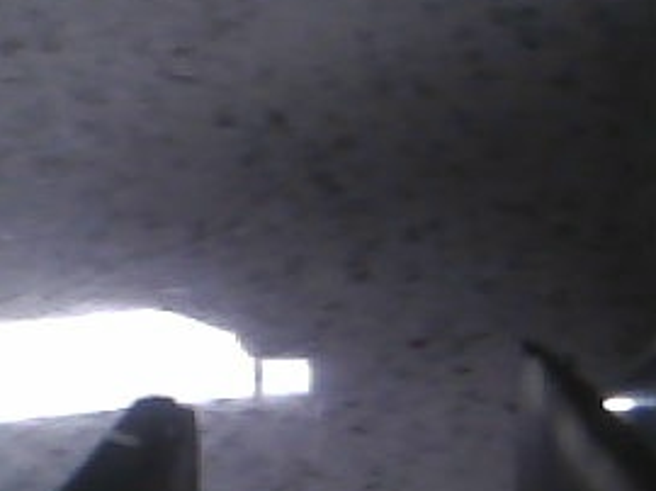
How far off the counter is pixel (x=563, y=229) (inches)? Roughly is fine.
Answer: 0
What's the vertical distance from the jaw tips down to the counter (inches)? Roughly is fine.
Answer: 4
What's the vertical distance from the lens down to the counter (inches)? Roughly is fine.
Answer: 8
